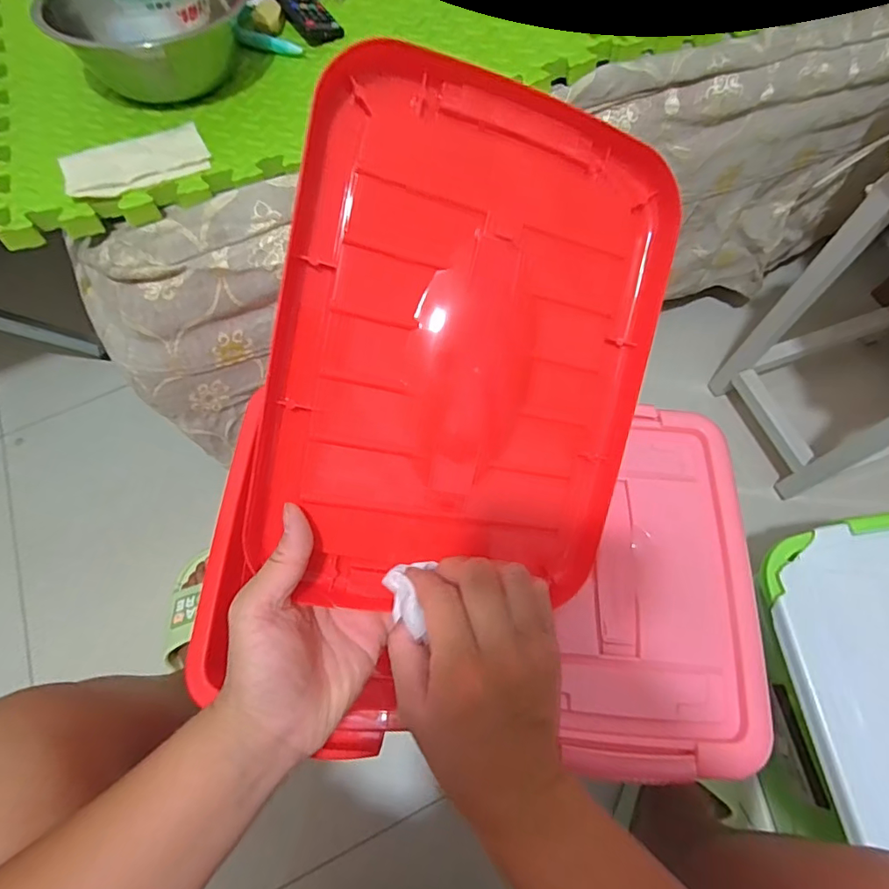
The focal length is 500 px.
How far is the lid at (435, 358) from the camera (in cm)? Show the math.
Edges: (475, 65), (384, 610)
Real size: about 30.5 cm
Size in pixels = sqrt((475 - 384)^2 + (610 - 65)^2) = 553 px
Depth = focal length * real size / size in pixels = 500 * 30.5 / 553 = 27.6 cm
